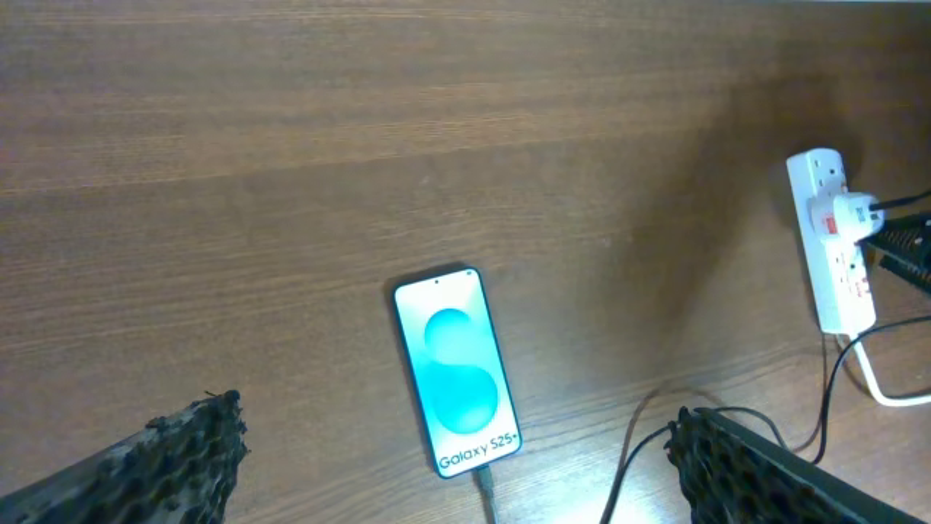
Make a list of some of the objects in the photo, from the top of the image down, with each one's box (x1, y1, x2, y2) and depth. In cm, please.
1. white power strip: [787, 148, 876, 335], 51.5 cm
2. white power plug: [787, 148, 931, 408], 48.9 cm
3. blue smartphone: [394, 268, 522, 477], 38.3 cm
4. black cable: [474, 464, 499, 524], 39.0 cm

